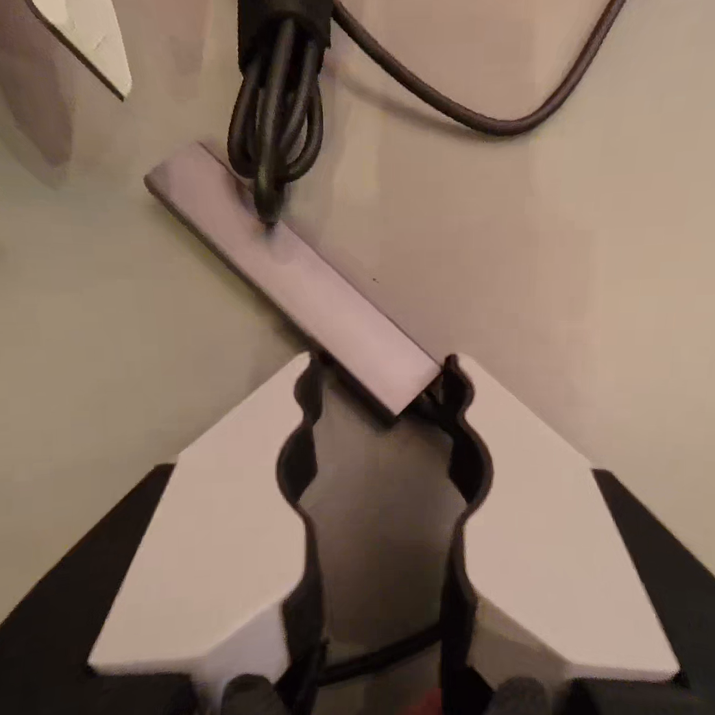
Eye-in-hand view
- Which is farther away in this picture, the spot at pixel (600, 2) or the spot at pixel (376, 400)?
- The spot at pixel (600, 2)
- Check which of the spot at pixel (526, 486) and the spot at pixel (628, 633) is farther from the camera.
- The spot at pixel (526, 486)
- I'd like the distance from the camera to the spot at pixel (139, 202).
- 6.9 inches
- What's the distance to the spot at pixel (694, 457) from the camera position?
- 5.6 inches
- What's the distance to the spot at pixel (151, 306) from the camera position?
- 6.5 inches
